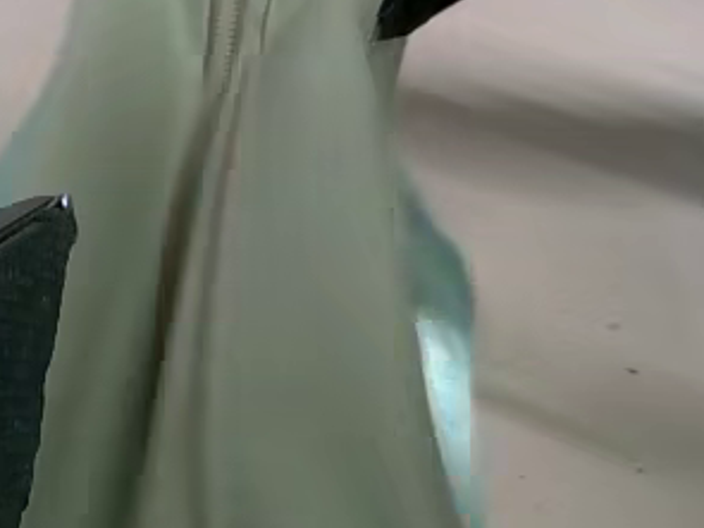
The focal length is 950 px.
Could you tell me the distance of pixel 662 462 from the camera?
11.53 inches

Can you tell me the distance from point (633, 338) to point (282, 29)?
184 millimetres

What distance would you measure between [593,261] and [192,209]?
0.209 meters

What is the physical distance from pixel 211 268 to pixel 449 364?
0.486ft

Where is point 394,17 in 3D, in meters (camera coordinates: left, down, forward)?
(-0.012, -0.067, 0.250)

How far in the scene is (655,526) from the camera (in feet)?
0.906

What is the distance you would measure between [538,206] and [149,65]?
214 millimetres

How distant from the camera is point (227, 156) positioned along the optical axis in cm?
18.7

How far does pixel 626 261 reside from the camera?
355 millimetres

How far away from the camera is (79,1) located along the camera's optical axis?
0.677ft

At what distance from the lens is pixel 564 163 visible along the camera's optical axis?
396mm

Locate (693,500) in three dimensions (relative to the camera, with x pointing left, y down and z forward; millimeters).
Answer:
(-100, 68, 284)

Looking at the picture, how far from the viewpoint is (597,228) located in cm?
36.7

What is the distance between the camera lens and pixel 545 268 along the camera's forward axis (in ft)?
1.140

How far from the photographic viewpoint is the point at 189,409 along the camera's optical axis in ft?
0.549

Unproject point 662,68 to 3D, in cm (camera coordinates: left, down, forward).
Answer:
(-15.5, -9.9, 46.6)
